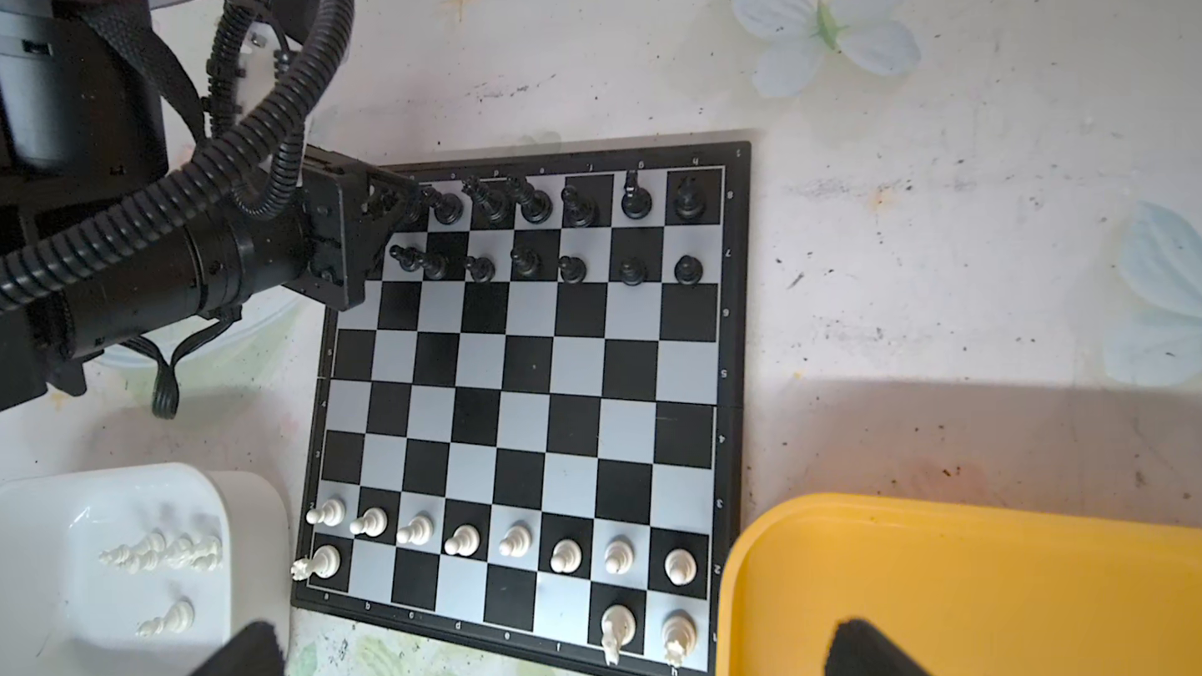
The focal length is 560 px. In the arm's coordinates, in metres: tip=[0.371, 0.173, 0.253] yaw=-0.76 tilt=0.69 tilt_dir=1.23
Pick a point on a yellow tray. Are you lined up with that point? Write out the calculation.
Yellow tray: pixel (1163, 655)
Spot straight below the gripper: (683, 493)
Offset right in the image ≈ 0.205 m
Offset up in the image ≈ -0.062 m
Image right, in the arm's axes = (cos(yaw), sin(yaw)) = (cos(-0.76), sin(-0.76)) = (0.725, -0.689)
Image up, in the arm's axes = (-sin(yaw), cos(yaw)) = (0.689, 0.725)
Move = offset right × image right + offset up × image up = 0.205 × (0.725, -0.689) + (-0.062) × (0.689, 0.725) = (0.106, -0.186) m
New position = tip + move = (0.371, 0.173) + (0.106, -0.186) = (0.477, -0.013) m
Length of the move = √(0.106² + (-0.186)²) = 0.214 m
Lined up (within 0.02 m)? 0.214 ≥ 0.02, so no
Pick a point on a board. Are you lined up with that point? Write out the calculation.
Board: pixel (540, 401)
Spot straight below the gripper: (683, 493)
Offset right in the image ≈ -0.082 m
Offset up in the image ≈ 0.047 m
Image right, in the arm's axes = (cos(yaw), sin(yaw)) = (cos(-0.76), sin(-0.76)) = (0.725, -0.689)
Image up, in the arm's axes = (-sin(yaw), cos(yaw)) = (0.689, 0.725)
Move = offset right × image right + offset up × image up = -0.082 × (0.725, -0.689) + 0.047 × (0.689, 0.725) = (-0.027, 0.091) m
New position = tip + move = (0.371, 0.173) + (-0.027, 0.091) = (0.344, 0.264) m
Length of the move = √((-0.027)² + 0.091²) = 0.095 m
Lined up (within 0.02 m)? 0.095 ≥ 0.02, so no
